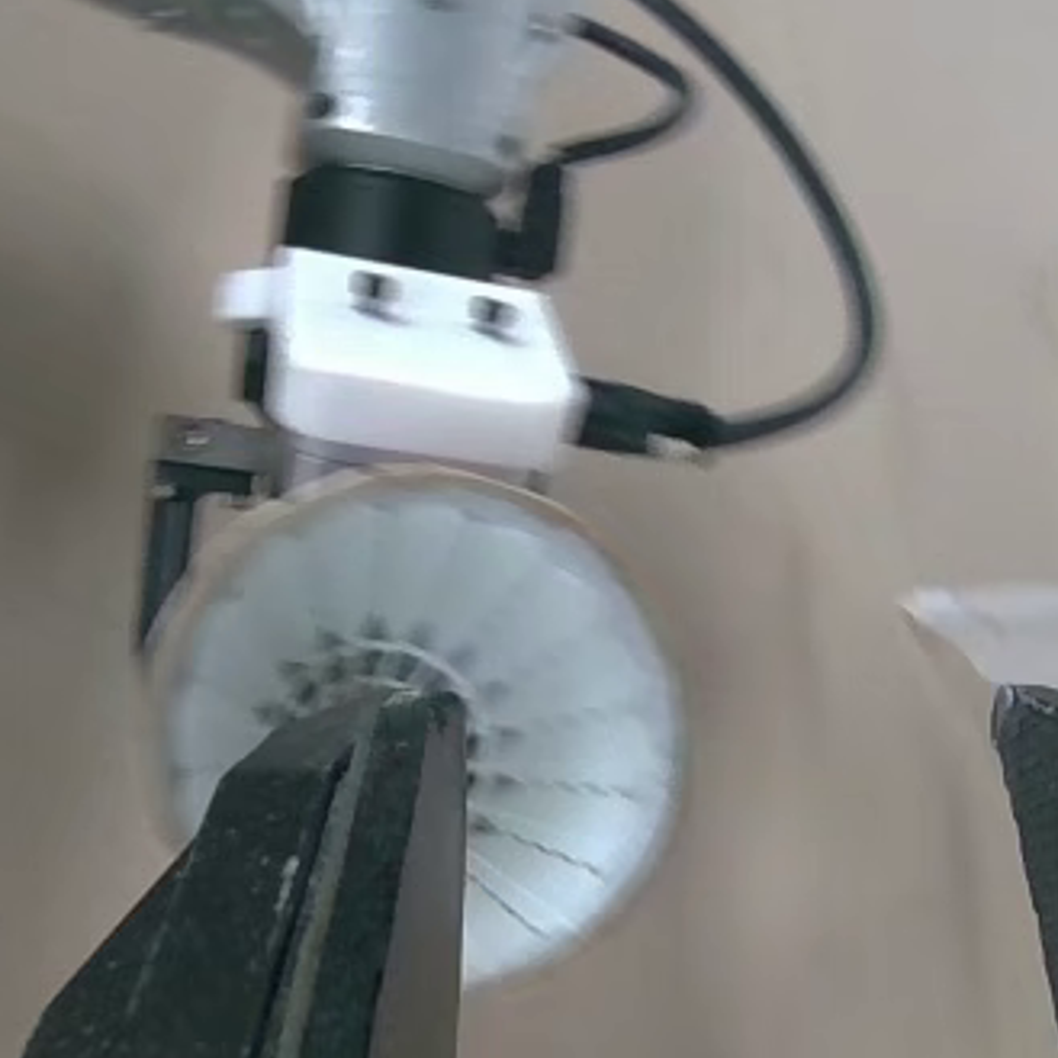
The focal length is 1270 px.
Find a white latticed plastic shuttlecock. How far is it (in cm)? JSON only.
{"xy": [435, 580], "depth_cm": 17.5}
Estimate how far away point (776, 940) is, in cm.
31.8
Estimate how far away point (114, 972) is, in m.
0.063
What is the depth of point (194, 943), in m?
0.064
